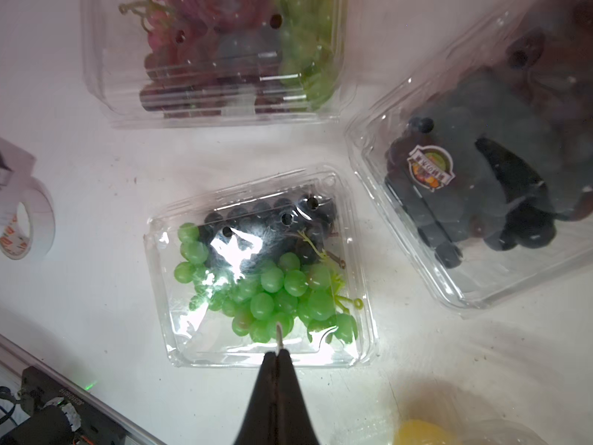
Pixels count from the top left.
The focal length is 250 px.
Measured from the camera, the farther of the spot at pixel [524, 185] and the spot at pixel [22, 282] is the spot at pixel [22, 282].
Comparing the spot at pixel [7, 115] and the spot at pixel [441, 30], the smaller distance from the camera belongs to the spot at pixel [441, 30].
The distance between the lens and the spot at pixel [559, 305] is 0.20 m.
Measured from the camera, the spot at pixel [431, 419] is 0.22 m away.
